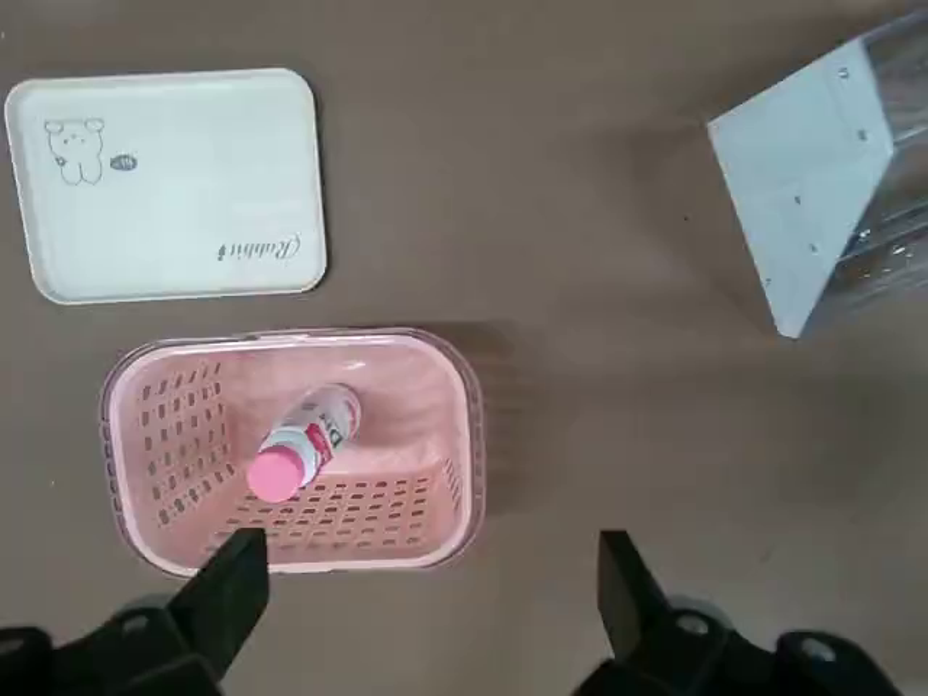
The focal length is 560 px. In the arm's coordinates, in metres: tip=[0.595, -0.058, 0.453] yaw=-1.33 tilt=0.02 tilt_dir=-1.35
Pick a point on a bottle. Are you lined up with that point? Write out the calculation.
Bottle: at (305, 441)
Spot straight below the gripper: (455, 376)
Gap right in the image ≈ -0.120 m
Gap up in the image ≈ -0.053 m
Image right, in the arm's axes = (cos(yaw), sin(yaw)) = (cos(-1.33), sin(-1.33)) = (0.238, -0.971)
Image up, in the arm's axes = (-sin(yaw), cos(yaw)) = (0.971, 0.238)
Move = gap right × image right + gap up × image up = -0.120 × (0.238, -0.971) + (-0.053) × (0.971, 0.238) = (-0.080, 0.104) m
New position = tip + move = (0.595, -0.058) + (-0.080, 0.104) = (0.515, 0.046) m
Distance to move = √((-0.080)² + 0.104²) = 0.131 m
Lined up (within 0.02 m)? 0.131 ≥ 0.02, so no
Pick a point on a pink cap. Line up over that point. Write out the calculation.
Pink cap: at (276, 471)
Spot straight below the gripper: (455, 376)
Gap right in the image ≈ -0.133 m
Gap up in the image ≈ -0.067 m
Image right, in the arm's axes = (cos(yaw), sin(yaw)) = (cos(-1.33), sin(-1.33)) = (0.238, -0.971)
Image up, in the arm's axes = (-sin(yaw), cos(yaw)) = (0.971, 0.238)
Move = gap right × image right + gap up × image up = -0.133 × (0.238, -0.971) + (-0.067) × (0.971, 0.238) = (-0.097, 0.113) m
New position = tip + move = (0.595, -0.058) + (-0.097, 0.113) = (0.498, 0.055) m
Distance to move = √((-0.097)² + 0.113²) = 0.149 m
Already lined up (within 0.02 m)? 0.149 ≥ 0.02, so no
